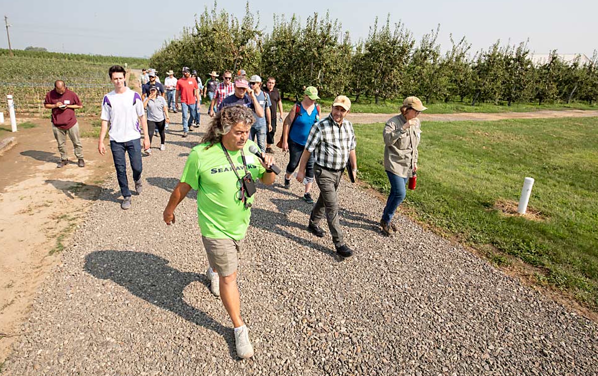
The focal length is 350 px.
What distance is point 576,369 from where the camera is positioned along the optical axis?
311cm

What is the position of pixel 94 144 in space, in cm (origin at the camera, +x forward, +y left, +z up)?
(1023, 594, 126)

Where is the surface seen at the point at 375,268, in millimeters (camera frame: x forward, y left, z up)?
(4492, -962, -1014)

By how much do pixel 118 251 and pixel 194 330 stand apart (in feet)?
6.17

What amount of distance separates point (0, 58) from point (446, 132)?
219ft

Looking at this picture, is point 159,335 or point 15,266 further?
point 15,266

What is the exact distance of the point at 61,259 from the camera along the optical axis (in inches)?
168

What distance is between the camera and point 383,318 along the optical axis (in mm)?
3596

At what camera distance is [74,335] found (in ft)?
10.2

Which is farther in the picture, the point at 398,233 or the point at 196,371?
the point at 398,233

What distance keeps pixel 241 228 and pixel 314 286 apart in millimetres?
1425

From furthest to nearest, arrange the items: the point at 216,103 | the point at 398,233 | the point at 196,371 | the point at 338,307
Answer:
the point at 216,103
the point at 398,233
the point at 338,307
the point at 196,371

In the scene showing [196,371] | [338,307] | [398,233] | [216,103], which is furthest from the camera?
[216,103]

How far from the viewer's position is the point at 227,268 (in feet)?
9.54

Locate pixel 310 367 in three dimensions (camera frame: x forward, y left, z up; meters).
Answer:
(2.97, -0.09, -1.50)

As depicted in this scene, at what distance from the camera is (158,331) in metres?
3.21

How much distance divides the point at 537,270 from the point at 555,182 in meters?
5.31

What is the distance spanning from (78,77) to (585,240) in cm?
3986

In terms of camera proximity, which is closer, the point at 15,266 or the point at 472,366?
the point at 472,366

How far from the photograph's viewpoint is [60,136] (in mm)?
7949

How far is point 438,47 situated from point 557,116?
32.5 feet

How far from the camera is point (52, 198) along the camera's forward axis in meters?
6.14

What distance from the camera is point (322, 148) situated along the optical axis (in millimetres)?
4590
